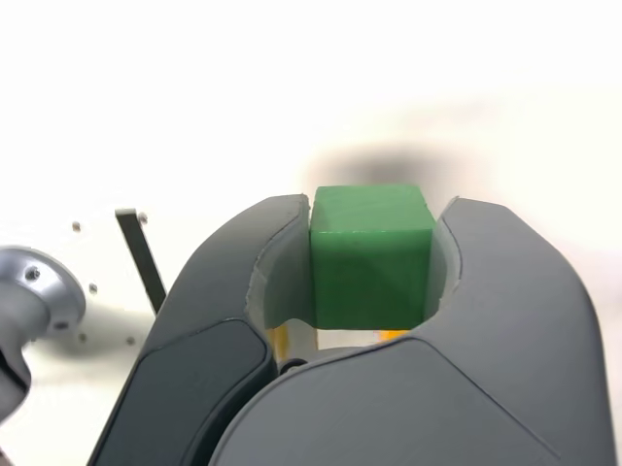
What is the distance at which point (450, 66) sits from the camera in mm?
266

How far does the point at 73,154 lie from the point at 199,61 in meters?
0.134

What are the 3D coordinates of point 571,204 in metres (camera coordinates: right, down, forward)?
(0.215, -0.024, 0.307)

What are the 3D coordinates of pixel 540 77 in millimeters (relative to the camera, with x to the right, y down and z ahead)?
(165, -111, 266)

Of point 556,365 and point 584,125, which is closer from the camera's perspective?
point 556,365

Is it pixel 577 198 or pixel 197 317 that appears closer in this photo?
pixel 197 317

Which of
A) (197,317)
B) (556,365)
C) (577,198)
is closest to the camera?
(556,365)

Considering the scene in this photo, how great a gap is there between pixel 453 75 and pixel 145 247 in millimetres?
292

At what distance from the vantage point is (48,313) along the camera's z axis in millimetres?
359

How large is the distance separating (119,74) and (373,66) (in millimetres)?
187

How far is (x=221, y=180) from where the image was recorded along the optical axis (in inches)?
12.31

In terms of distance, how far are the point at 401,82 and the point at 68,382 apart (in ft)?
1.555

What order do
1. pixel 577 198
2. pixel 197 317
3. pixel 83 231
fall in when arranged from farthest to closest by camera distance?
pixel 83 231 → pixel 577 198 → pixel 197 317

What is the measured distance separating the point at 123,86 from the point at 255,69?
101mm

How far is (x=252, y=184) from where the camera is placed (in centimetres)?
31.4

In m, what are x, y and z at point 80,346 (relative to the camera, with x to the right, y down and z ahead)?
(-0.246, 0.122, 0.406)

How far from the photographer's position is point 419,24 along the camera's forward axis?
255 mm

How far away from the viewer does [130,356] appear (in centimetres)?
40.9

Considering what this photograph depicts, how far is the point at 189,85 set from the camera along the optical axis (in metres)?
0.280

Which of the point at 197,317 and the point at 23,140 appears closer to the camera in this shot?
the point at 197,317

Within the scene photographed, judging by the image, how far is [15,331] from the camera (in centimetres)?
32.6

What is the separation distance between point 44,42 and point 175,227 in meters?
0.165

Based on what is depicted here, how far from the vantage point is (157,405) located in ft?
0.204
